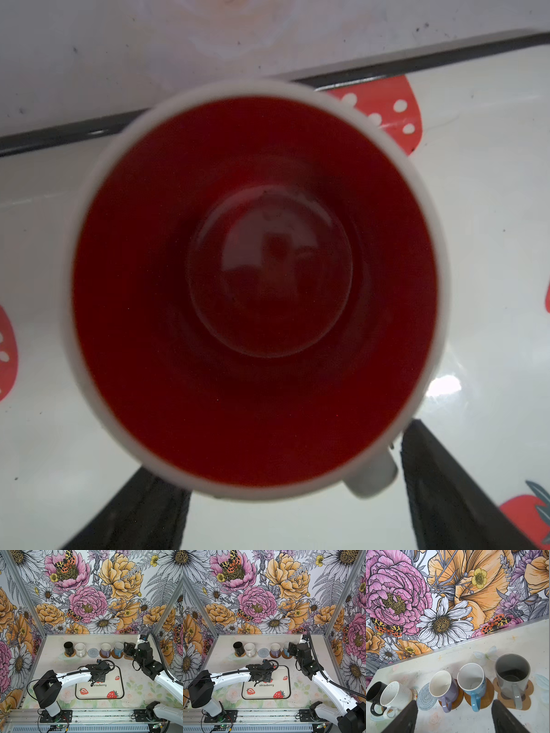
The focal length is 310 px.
Tell me how to nudge the arm so it's aiming right at the strawberry tray seen at (539, 190). I need it in centimetres. 12.0 cm to the right, then 5.0 cm up
